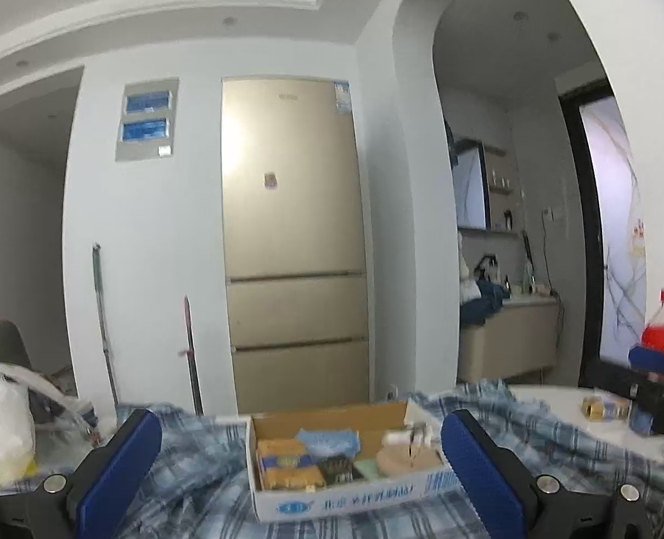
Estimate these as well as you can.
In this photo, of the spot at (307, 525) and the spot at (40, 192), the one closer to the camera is the spot at (307, 525).
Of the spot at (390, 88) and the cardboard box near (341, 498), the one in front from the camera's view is the cardboard box near (341, 498).
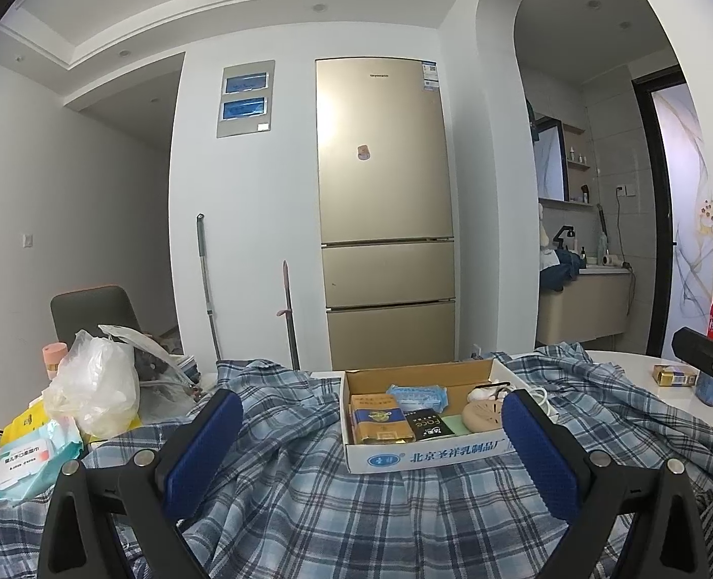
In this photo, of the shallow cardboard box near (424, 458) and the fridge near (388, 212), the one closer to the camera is the shallow cardboard box.
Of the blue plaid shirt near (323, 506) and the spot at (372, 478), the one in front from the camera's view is the blue plaid shirt near (323, 506).
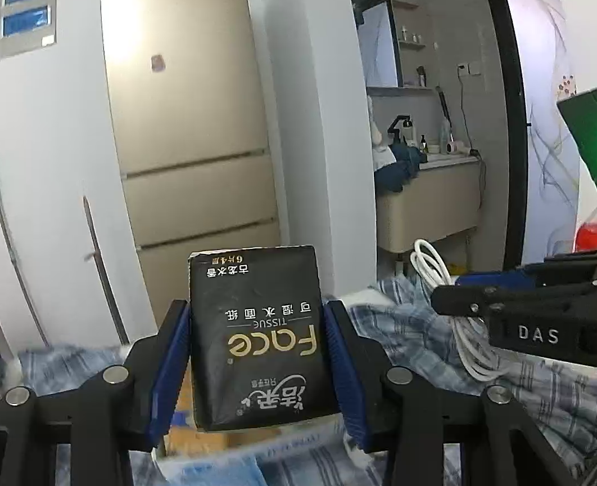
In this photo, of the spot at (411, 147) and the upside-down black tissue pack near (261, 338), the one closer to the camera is the upside-down black tissue pack near (261, 338).
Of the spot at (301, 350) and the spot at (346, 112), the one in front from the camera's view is the spot at (301, 350).
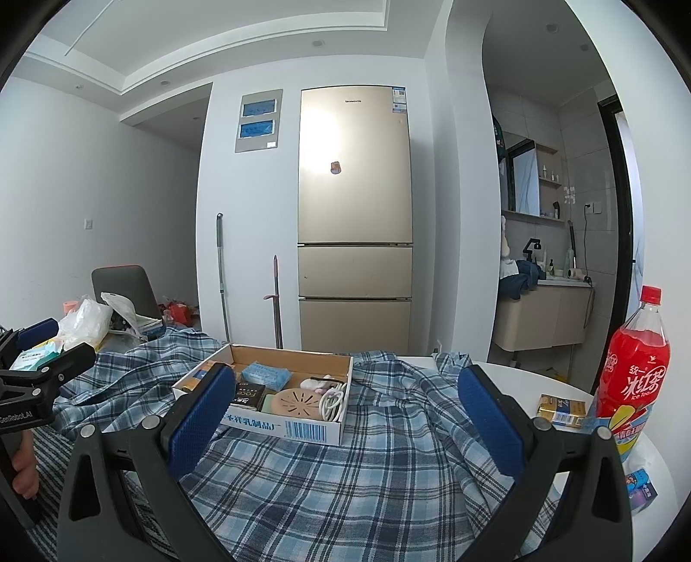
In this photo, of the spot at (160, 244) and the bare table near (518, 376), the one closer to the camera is the bare table near (518, 376).
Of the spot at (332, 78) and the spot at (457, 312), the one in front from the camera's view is the spot at (457, 312).
